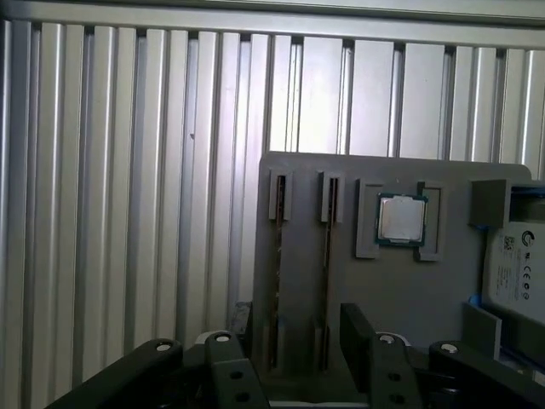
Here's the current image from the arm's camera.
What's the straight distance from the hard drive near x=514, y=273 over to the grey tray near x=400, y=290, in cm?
My estimate is 7.3 cm.
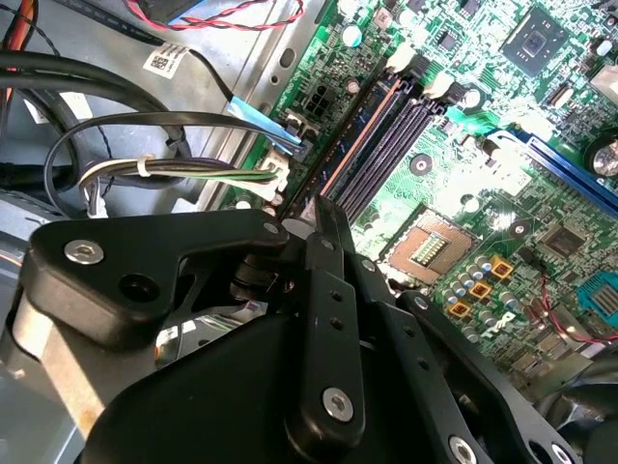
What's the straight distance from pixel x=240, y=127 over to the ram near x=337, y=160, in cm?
My estimate is 4.4 cm.
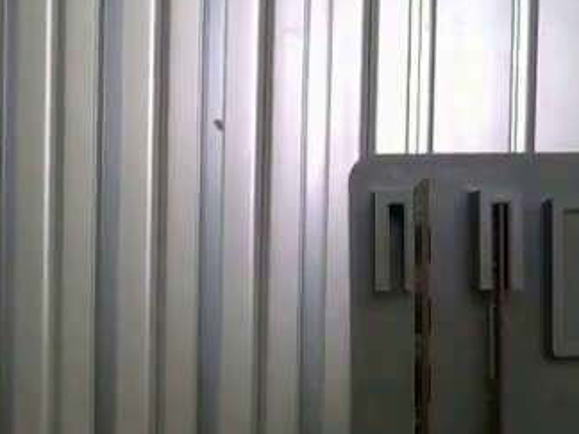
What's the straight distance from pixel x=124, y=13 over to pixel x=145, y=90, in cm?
My estimate is 3.0 cm.
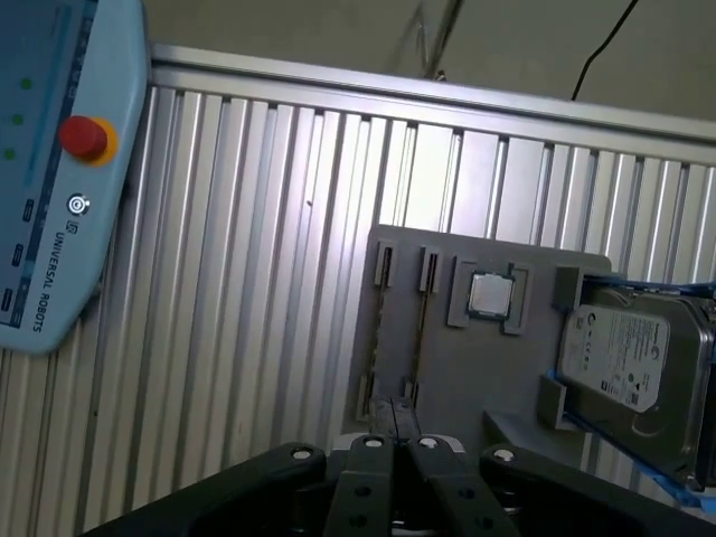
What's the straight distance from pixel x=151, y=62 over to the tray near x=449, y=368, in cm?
My estimate is 36.5 cm.
